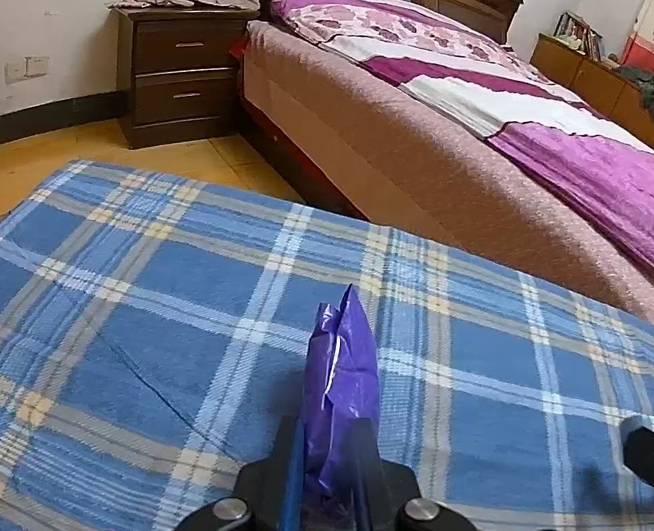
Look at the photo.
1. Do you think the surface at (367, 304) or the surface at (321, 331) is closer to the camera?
Between the surface at (367, 304) and the surface at (321, 331), the one that comes first in depth is the surface at (321, 331).
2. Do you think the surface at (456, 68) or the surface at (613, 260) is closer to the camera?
Between the surface at (456, 68) and the surface at (613, 260), the one that comes first in depth is the surface at (613, 260).
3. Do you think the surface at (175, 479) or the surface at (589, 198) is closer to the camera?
Between the surface at (175, 479) and the surface at (589, 198), the one that comes first in depth is the surface at (175, 479).
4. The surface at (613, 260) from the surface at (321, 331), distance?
Straight-line distance, the surface at (613, 260) to the surface at (321, 331): 65.4 centimetres.
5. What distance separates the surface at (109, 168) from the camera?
Relative to the camera, the surface at (109, 168) sits at a depth of 24.6 centimetres.
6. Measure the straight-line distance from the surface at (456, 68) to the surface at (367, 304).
Measured point to point, the surface at (456, 68) and the surface at (367, 304) are 134.4 centimetres apart.
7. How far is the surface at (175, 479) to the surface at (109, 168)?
The Euclidean distance from the surface at (175, 479) to the surface at (109, 168) measures 20.8 centimetres.
